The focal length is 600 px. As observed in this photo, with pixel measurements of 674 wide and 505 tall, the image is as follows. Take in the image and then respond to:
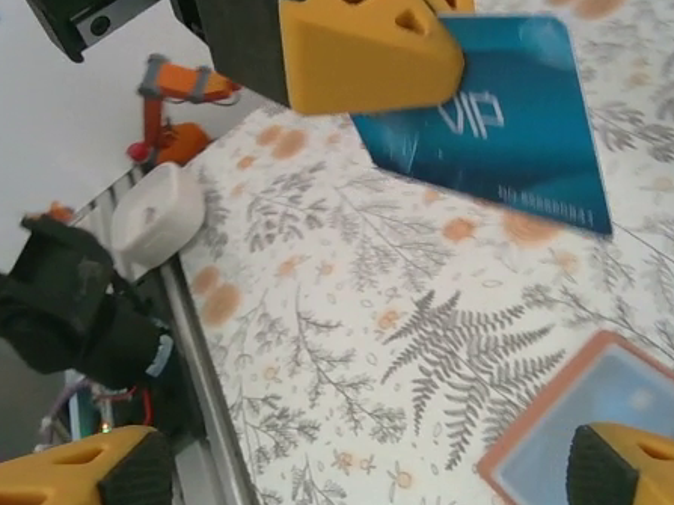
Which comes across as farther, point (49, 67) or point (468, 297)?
point (49, 67)

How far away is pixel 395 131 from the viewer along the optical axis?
0.167 m

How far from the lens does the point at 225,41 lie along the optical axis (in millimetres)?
143

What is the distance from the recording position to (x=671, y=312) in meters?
0.311

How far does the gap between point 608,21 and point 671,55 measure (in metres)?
0.072

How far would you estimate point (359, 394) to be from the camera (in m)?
0.384

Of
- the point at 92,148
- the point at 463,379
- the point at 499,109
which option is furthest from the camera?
the point at 92,148

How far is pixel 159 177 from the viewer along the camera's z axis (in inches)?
23.59

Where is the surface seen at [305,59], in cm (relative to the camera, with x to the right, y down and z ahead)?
(-0.7, -4.0, 12.4)

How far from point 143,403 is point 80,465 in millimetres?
410

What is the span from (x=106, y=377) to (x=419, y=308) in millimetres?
244

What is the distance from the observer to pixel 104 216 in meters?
0.702

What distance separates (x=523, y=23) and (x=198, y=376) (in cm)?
41.1

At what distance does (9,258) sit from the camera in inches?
15.24

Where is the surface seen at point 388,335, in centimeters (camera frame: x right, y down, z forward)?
(3.5, 5.6, 39.9)

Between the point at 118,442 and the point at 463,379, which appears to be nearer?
the point at 118,442

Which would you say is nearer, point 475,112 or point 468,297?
point 475,112

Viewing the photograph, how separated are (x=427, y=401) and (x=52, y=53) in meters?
0.536

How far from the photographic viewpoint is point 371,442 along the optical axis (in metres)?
0.360

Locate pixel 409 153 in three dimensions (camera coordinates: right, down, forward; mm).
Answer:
(21, -28, 168)

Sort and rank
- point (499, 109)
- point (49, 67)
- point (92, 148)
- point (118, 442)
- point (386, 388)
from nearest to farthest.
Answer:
point (118, 442) < point (499, 109) < point (386, 388) < point (49, 67) < point (92, 148)

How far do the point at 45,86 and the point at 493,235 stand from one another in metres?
0.513

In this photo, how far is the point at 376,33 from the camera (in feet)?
0.386
